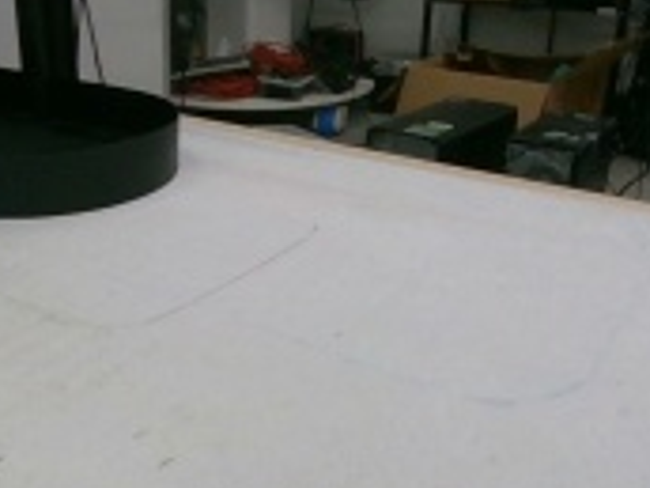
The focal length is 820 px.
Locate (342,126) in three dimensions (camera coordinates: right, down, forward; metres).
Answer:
(0.051, -0.432, 3.100)

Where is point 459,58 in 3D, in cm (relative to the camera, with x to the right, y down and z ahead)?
(43.1, -61.3, 283.6)

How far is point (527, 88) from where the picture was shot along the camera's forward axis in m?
2.465

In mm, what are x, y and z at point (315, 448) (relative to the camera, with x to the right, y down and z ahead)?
(-3, 55, 222)

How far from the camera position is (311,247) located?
35.1cm

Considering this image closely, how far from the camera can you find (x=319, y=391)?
0.811 feet

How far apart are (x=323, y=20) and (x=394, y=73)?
52.5 cm

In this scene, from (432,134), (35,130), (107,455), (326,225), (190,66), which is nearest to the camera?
(107,455)

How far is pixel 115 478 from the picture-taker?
203mm

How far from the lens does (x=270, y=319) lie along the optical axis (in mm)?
288

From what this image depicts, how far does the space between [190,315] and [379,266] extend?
86 mm

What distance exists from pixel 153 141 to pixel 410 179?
137mm

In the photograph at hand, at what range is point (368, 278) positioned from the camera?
32.6cm

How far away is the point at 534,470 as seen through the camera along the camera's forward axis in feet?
0.721

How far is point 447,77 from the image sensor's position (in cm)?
264.0

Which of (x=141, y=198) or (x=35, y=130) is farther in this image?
(x=35, y=130)

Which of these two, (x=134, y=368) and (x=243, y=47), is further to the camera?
(x=243, y=47)

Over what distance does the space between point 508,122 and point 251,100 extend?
1304 mm

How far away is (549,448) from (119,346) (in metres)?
0.134

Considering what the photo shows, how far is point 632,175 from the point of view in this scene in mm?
2601

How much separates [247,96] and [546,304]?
281.2 centimetres

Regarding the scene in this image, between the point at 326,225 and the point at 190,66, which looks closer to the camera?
the point at 326,225

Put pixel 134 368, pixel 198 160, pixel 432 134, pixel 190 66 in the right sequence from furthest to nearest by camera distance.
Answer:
pixel 190 66, pixel 432 134, pixel 198 160, pixel 134 368
